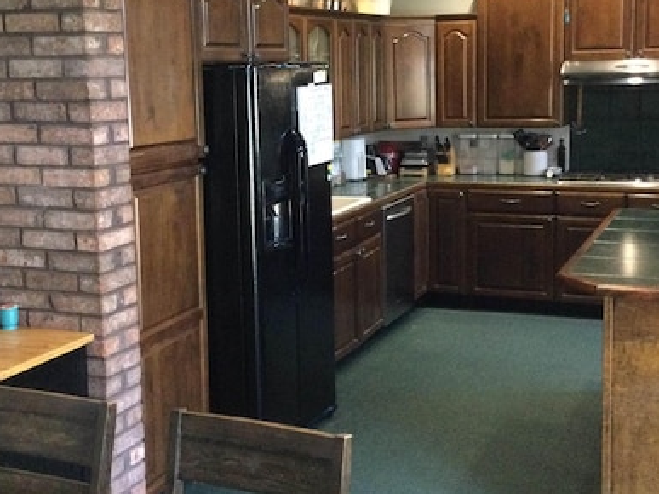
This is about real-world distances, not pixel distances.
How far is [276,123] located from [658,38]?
3.29 meters

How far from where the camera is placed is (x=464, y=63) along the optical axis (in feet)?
21.5

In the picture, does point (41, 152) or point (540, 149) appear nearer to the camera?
point (41, 152)

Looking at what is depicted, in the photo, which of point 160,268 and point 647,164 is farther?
point 647,164

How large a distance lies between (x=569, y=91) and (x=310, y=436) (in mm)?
5223

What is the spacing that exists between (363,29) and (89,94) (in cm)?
345

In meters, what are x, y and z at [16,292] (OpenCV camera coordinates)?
(-1.07, 0.15, 3.24)

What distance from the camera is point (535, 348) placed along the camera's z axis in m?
5.62

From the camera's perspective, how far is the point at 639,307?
2.93 m

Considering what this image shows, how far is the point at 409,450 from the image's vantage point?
13.6 feet

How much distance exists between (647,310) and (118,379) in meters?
1.75

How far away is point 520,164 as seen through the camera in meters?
6.75

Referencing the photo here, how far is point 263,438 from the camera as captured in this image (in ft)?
5.99

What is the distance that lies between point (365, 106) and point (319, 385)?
7.99 ft

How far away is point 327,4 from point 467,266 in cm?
200

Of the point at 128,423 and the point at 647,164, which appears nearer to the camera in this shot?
the point at 128,423

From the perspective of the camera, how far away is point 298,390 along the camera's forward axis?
4.18m

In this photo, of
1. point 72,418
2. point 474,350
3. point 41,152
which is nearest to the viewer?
point 72,418

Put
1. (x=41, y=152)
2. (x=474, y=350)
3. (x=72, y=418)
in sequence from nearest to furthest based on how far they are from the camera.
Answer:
(x=72, y=418) → (x=41, y=152) → (x=474, y=350)

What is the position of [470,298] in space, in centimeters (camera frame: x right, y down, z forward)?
(100, 37, 664)

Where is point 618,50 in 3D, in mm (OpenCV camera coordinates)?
(1894, -1287, 6093)

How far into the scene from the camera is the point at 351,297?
5.33 m

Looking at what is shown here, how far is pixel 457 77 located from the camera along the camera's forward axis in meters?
6.59
